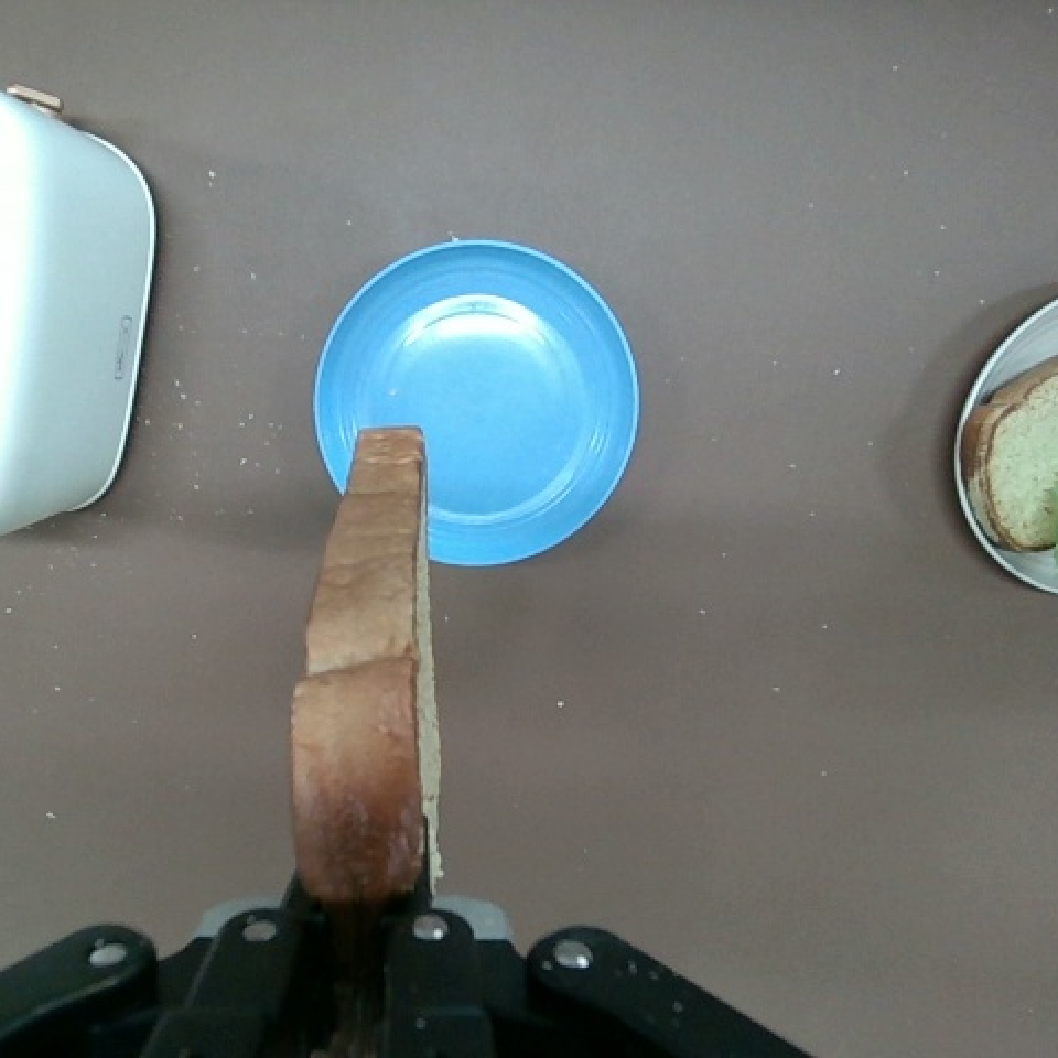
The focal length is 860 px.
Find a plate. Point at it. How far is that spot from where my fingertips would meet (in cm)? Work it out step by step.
Where the fingertips would meet: at (368, 861), depth ≈ 16.4 cm
Plate: at (486, 347), depth ≈ 53.0 cm
Forward = object depth − fingertip depth = 53.0 − 16.4 = 36.6 cm
Right of the fingertips ≈ 5.0 cm
Down from the fingertips ≈ -18.1 cm
Straight-line distance = √(forward² + right² + down²) = √(36.6² + 5.0² + (-18.1)²) = 41.1 cm
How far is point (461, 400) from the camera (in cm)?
53.9
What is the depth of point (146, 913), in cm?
63.8
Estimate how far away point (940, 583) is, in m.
0.561
